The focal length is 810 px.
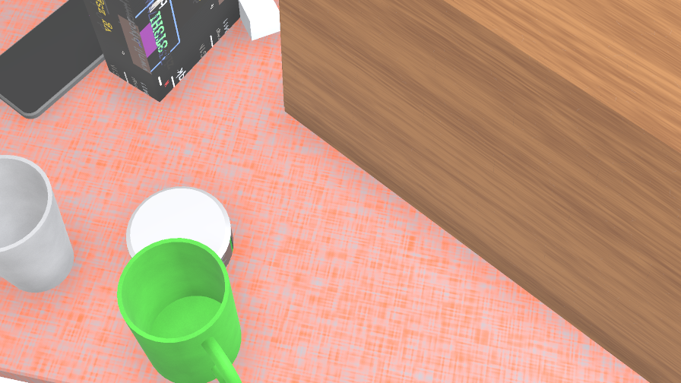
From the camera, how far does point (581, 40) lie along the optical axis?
47.9 centimetres

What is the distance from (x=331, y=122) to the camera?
0.71 metres

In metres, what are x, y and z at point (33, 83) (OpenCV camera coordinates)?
(-0.284, -0.100, 0.752)

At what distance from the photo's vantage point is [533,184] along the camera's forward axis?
0.56 m

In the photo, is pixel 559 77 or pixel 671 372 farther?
pixel 671 372

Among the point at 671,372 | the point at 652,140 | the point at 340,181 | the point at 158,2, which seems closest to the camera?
the point at 652,140

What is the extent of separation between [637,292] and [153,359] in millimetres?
352

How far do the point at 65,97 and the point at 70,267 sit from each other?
17.5 cm

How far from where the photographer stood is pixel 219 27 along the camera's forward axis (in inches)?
30.70

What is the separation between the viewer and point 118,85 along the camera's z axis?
2.509 ft

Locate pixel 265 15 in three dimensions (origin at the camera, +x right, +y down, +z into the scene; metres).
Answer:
(-0.071, -0.167, 0.771)

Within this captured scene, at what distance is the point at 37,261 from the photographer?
2.002 ft

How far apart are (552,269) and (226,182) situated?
11.42 inches

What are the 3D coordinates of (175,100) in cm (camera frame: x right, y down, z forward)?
(-15.4, -8.5, 75.9)

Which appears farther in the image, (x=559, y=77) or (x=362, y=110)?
(x=362, y=110)

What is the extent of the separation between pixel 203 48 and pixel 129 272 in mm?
286

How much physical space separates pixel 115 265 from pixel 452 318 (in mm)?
285

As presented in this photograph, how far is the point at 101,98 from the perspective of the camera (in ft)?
2.48

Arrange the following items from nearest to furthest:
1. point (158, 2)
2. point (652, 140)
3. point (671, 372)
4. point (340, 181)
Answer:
point (652, 140)
point (671, 372)
point (158, 2)
point (340, 181)

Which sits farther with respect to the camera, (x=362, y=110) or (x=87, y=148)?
(x=87, y=148)

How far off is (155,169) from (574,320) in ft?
1.26

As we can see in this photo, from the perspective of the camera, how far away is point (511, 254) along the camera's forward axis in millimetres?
656

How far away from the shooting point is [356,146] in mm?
708
